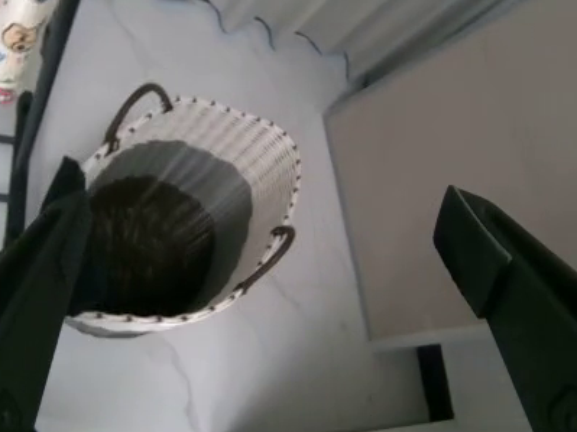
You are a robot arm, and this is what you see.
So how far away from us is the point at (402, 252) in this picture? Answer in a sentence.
The camera is 1.41 m from the point at (402, 252).
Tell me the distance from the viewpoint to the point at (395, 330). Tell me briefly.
About 1.41 m.
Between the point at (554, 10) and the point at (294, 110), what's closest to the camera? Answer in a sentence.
Pretty sure it's the point at (554, 10).
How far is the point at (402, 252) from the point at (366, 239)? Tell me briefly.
Close to 0.13 m.
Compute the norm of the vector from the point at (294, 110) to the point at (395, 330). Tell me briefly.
About 0.76 m.
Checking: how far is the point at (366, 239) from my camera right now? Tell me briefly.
Depth: 1.50 m.
